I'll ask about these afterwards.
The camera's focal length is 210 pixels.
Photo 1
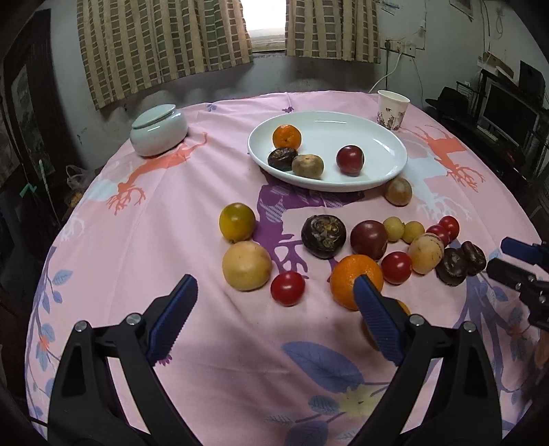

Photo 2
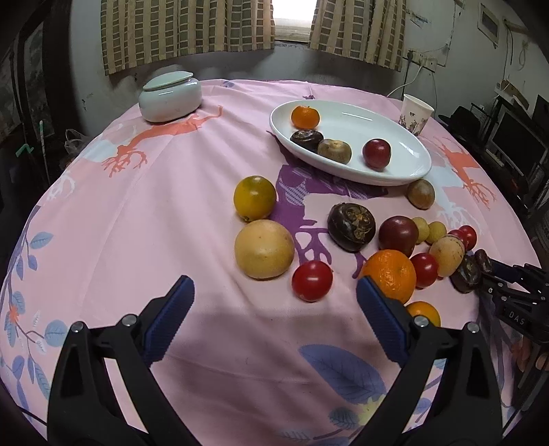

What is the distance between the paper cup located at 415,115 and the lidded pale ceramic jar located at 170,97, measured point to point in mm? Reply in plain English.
Straight line: 473 mm.
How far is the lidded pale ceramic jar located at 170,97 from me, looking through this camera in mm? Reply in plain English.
About 311 mm from the camera.
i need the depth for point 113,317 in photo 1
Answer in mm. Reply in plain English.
Depth: 159 mm.
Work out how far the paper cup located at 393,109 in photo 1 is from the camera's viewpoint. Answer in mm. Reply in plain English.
That's 331 mm.
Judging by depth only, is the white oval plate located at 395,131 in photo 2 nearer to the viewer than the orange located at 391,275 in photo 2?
no
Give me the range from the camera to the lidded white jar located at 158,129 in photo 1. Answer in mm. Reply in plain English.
353 mm from the camera.
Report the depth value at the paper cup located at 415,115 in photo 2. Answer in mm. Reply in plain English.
312 mm, roughly.
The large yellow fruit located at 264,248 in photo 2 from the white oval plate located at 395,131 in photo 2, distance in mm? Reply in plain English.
Close to 346 mm.
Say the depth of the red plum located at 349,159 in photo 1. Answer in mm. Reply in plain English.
258 mm.
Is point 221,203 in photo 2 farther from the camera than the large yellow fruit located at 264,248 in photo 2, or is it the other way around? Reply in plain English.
Farther: point 221,203 in photo 2
